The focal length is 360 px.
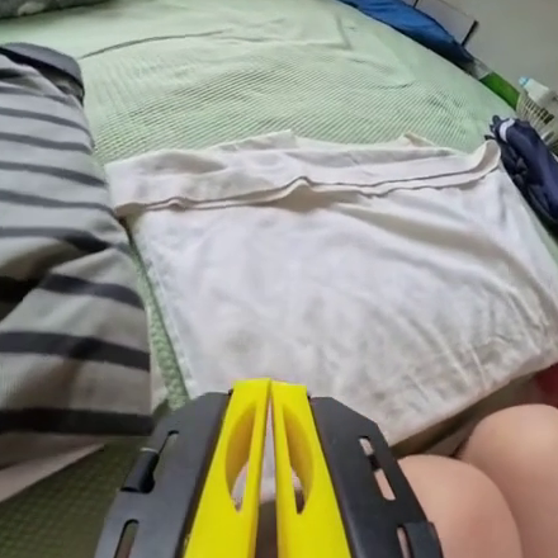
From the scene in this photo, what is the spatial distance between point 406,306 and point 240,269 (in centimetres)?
16.9

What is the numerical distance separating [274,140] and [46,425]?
1.399 feet

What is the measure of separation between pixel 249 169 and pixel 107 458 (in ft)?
1.093

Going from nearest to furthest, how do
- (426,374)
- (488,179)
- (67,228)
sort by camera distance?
(67,228) < (426,374) < (488,179)

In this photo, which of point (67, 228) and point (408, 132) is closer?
point (67, 228)

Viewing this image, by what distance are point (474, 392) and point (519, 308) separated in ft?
0.471

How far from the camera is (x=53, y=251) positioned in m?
0.189

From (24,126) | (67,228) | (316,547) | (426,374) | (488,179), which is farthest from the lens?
(488,179)

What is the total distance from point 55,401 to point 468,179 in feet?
2.014

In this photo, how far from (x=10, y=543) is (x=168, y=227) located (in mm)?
305

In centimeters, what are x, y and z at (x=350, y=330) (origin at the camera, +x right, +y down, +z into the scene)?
(6.5, 4.4, 31.8)

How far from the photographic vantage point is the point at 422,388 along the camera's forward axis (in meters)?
0.319

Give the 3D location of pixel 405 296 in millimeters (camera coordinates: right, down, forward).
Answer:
(130, 13, 361)

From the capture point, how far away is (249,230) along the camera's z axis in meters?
0.367

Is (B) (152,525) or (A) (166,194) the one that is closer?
(B) (152,525)

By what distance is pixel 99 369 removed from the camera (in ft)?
0.578

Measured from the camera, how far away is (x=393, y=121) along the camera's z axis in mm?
612

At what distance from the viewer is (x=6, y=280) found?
0.160 metres

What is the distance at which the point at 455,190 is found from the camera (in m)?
0.515

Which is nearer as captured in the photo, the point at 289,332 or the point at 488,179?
the point at 289,332

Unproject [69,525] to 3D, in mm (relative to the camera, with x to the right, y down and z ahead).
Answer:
(-156, 164, 184)

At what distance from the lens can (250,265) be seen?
1.116ft

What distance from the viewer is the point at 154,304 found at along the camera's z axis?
0.303 m
